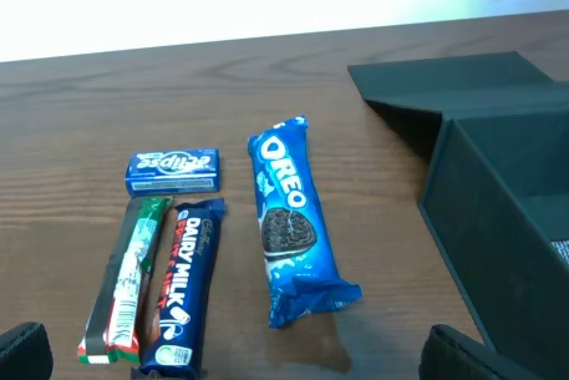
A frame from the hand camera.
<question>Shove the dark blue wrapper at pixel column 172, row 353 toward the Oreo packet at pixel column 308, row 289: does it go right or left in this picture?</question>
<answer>right</answer>
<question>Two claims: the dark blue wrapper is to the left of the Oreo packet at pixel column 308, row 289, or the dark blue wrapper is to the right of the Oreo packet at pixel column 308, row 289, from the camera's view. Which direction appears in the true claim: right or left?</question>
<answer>left</answer>
